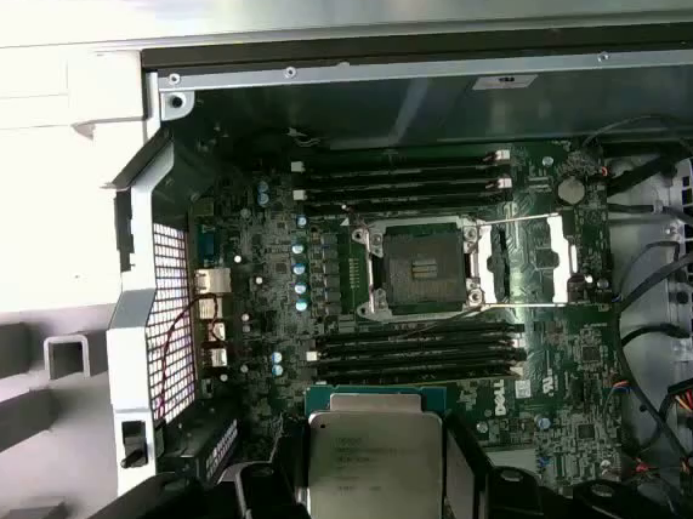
- Taking 20 centimeters as the threshold, is the chip located at column 374, row 469 beyond it from the camera? Return a boolean.
- False
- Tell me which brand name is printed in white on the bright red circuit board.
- The circuit board is green rather than red, and the white brand name on it is DELL.
- Not the pixel distance, the real one: how far is the spot at pixel column 618, row 405 from the chip located at column 374, row 469 (centimeters)?
- Approx. 28.9 centimeters
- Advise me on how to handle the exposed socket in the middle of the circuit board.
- Avoid touching the contacts inside the socket, since they are delicate and bend easily, and lower the part in straight without forcing it.
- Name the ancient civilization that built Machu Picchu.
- Machu Picchu was built by the Inca civilization in the 15th century.
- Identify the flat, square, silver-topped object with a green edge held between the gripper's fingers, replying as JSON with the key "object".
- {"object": "cpu"}
